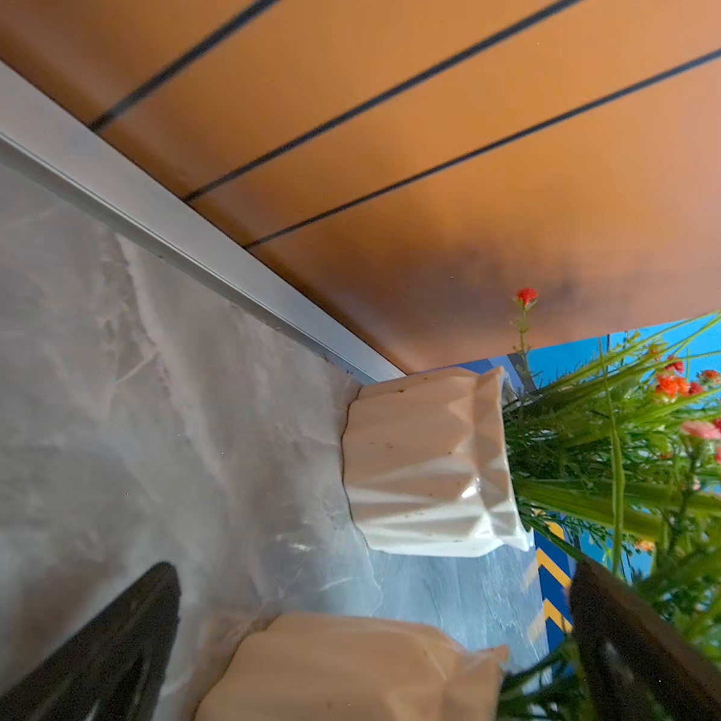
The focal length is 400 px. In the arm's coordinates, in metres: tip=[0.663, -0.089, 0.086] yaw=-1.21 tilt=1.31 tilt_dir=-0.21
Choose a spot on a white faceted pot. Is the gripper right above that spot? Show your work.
White faceted pot: pixel (423, 439)
Where the gripper would land: (187, 581)
Gap right in the picture ≈ 0.080 m
Gap up in the picture ≈ 0.055 m
Picture right, in the arm's axes = (cos(yaw), sin(yaw)) = (cos(-1.21), sin(-1.21)) = (0.353, -0.936)
Picture up, in the arm's axes = (-sin(yaw), cos(yaw)) = (0.936, 0.353)
Move = gap right × picture right + gap up × picture up = 0.080 × (0.353, -0.936) + 0.055 × (0.936, 0.353) = (0.080, -0.055) m
Target = tip + move = (0.663, -0.089) + (0.080, -0.055) = (0.743, -0.144) m
Distance to move = √(0.080² + (-0.055)²) = 0.097 m
Lined up (within 0.02 m)? 0.097 ≥ 0.02, so no
